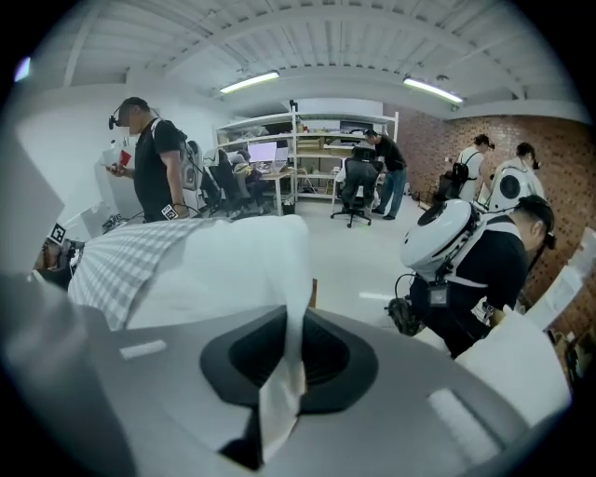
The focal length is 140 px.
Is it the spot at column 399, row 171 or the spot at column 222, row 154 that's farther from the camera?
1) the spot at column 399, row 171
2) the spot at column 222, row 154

1

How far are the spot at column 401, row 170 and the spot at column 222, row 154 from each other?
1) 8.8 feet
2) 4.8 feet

1

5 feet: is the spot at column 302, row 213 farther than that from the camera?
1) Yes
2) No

1

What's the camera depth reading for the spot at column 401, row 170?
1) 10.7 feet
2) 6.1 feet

2

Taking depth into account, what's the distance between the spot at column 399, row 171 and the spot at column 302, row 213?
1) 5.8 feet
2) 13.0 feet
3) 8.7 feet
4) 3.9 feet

1

